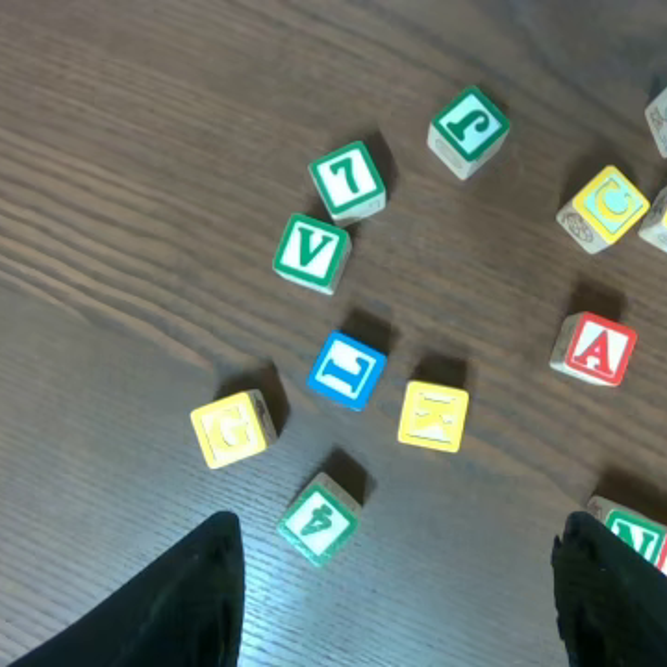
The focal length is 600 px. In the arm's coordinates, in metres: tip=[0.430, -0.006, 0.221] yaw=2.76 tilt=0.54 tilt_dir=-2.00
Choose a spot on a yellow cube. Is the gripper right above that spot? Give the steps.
Yellow cube: at (430, 419)
Where the gripper would land: (379, 430)
Error right in the picture ≈ 0.025 m
Error up in the picture ≈ 0.009 m
Picture right, in the arm's axes = (cos(yaw), sin(yaw)) = (cos(2.76), sin(2.76)) = (-0.928, 0.372)
Picture up, in the arm's axes = (-sin(yaw), cos(yaw)) = (-0.372, -0.928)
Move = error right · picture right + error up · picture up = 0.025 · (-0.928, 0.372) + 0.009 · (-0.372, -0.928) = (-0.027, 0.001) m
Goal = tip + move = (0.430, -0.006) + (-0.027, 0.001) = (0.403, -0.005) m
Distance to move = √((-0.027)² + 0.001²) = 0.027 m
Lined up (within 0.02 m)? 0.027 ≥ 0.02, so no
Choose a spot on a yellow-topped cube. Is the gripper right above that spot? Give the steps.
Yellow-topped cube: at (606, 206)
Where the gripper would land: (379, 430)
Error right in the picture ≈ 0.110 m
Error up in the picture ≈ 0.114 m
Picture right, in the arm's axes = (cos(yaw), sin(yaw)) = (cos(2.76), sin(2.76)) = (-0.928, 0.372)
Picture up, in the arm's axes = (-sin(yaw), cos(yaw)) = (-0.372, -0.928)
Move = error right · picture right + error up · picture up = 0.110 · (-0.928, 0.372) + 0.114 · (-0.372, -0.928) = (-0.144, -0.065) m
Goal = tip + move = (0.430, -0.006) + (-0.144, -0.065) = (0.286, -0.071) m
Distance to move = √((-0.144)² + (-0.065)²) = 0.158 m
Lined up (within 0.02 m)? 0.158 ≥ 0.02, so no
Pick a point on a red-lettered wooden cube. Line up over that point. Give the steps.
Red-lettered wooden cube: at (595, 343)
Where the gripper would land: (379, 430)
Error right in the picture ≈ 0.105 m
Error up in the picture ≈ 0.047 m
Picture right, in the arm's axes = (cos(yaw), sin(yaw)) = (cos(2.76), sin(2.76)) = (-0.928, 0.372)
Picture up, in the arm's axes = (-sin(yaw), cos(yaw)) = (-0.372, -0.928)
Move = error right · picture right + error up · picture up = 0.105 · (-0.928, 0.372) + 0.047 · (-0.372, -0.928) = (-0.115, -0.005) m
Goal = tip + move = (0.430, -0.006) + (-0.115, -0.005) = (0.315, -0.011) m
Distance to move = √((-0.115)² + (-0.005)²) = 0.115 m
Lined up already (within 0.02 m)? 0.115 ≥ 0.02, so no
